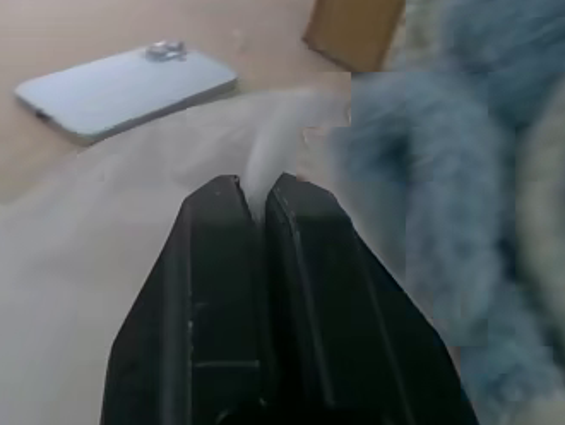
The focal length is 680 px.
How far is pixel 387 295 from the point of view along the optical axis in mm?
71

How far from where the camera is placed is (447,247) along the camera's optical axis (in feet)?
0.29

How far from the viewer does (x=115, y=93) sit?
0.41 meters

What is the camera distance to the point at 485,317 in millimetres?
85

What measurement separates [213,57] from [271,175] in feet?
1.35

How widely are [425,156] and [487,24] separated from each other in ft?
0.08

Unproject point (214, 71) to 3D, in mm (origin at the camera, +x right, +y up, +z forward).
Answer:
(-46, 96, 453)

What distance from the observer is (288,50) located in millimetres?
522

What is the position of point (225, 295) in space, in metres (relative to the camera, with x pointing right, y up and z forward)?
(-0.006, -0.008, 0.067)

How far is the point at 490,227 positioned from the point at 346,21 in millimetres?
433

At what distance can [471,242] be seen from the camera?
0.09m

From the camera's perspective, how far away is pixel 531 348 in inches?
3.34

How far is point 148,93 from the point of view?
0.41 metres

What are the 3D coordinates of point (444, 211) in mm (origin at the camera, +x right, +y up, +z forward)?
(20, 0, 89)

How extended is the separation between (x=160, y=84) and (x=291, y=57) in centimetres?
12.9

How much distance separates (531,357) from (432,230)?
0.02m

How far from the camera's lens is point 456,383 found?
66mm

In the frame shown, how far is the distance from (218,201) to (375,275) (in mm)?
21
